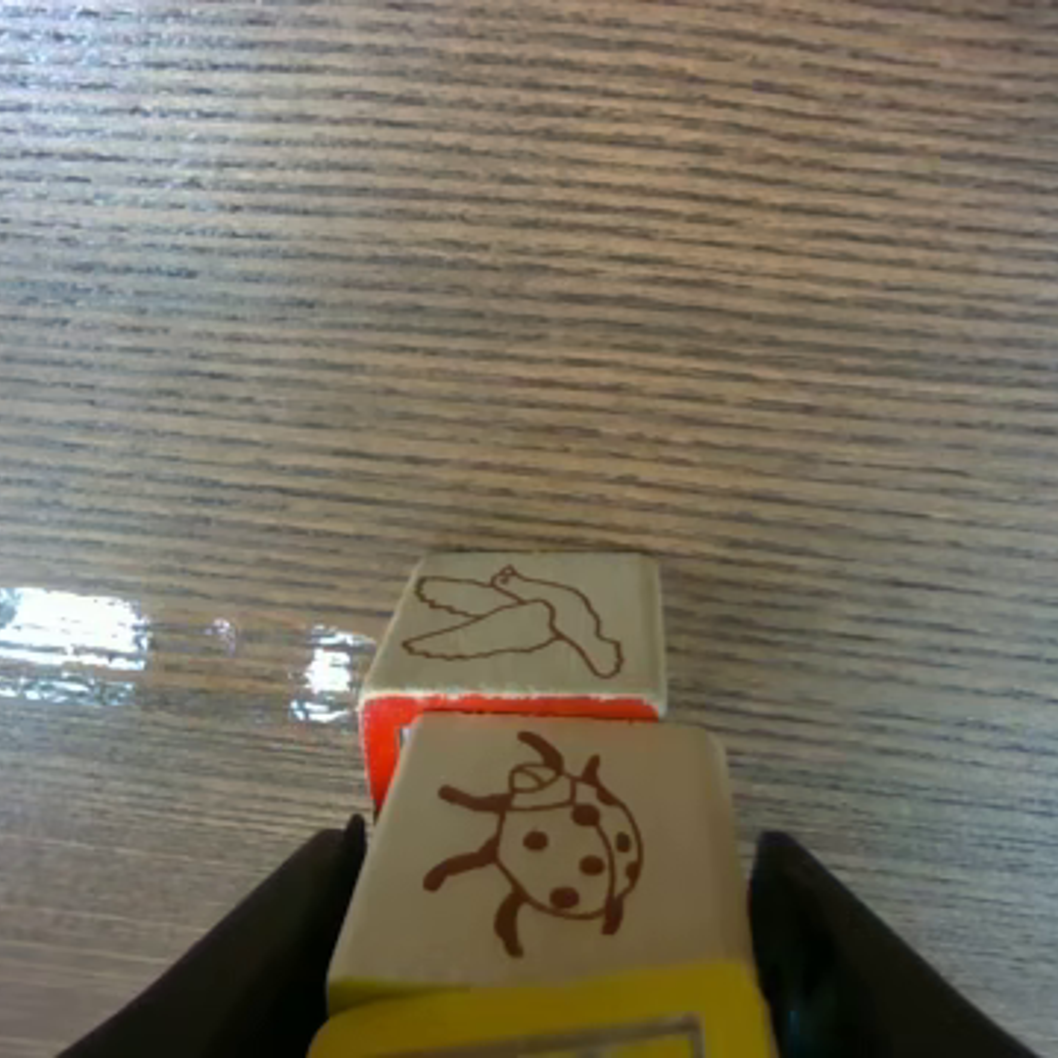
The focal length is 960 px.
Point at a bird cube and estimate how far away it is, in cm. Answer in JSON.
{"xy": [527, 630], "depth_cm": 9.9}
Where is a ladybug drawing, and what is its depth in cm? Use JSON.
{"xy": [559, 847], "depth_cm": 7.6}
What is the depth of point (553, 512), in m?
0.115
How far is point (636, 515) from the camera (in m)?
0.114
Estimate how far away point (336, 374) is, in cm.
10.9
